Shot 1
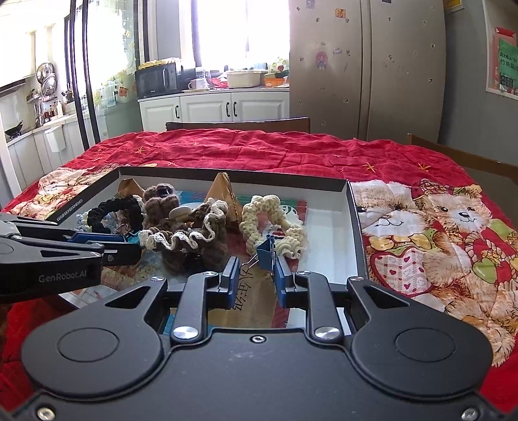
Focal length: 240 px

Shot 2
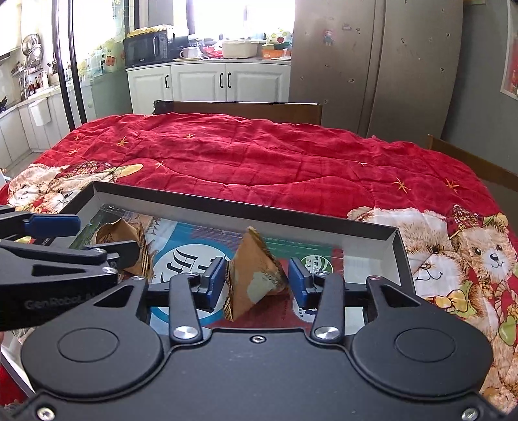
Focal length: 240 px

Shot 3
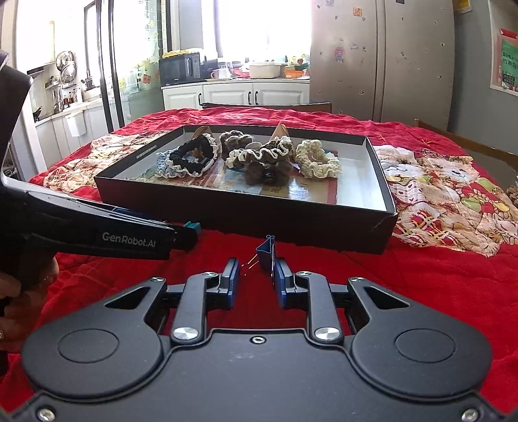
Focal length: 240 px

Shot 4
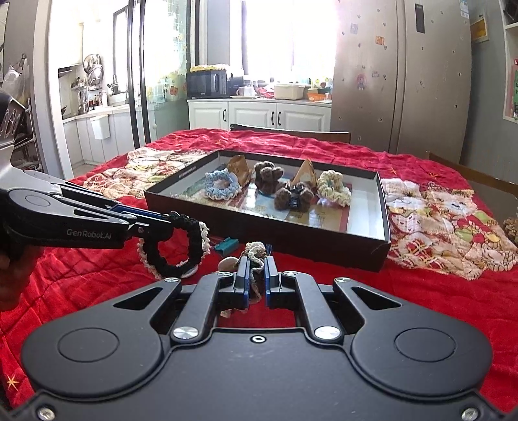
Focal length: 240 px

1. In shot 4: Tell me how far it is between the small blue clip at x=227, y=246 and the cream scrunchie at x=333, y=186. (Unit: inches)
7.9
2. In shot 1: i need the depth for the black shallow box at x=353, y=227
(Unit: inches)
7.8
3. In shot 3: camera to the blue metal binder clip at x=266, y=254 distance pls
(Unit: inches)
6.1
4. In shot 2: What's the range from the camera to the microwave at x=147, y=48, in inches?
57.2
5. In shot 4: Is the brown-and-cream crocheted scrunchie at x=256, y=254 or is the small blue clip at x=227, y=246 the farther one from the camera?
small blue clip
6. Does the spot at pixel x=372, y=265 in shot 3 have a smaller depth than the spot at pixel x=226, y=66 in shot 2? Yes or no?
yes
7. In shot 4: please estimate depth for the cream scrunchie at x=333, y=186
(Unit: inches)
14.6
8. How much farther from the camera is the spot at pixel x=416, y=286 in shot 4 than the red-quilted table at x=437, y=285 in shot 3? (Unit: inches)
2.4
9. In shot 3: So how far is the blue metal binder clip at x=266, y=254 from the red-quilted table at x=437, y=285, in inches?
5.5
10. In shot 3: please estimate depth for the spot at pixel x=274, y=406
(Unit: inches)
1.3
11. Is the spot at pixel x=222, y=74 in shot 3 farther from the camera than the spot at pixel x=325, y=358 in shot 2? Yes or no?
yes
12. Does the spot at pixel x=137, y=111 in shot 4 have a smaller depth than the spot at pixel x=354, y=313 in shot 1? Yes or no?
no
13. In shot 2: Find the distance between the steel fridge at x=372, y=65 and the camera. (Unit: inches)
37.3
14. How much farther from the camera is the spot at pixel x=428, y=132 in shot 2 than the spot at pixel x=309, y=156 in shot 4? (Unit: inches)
18.9
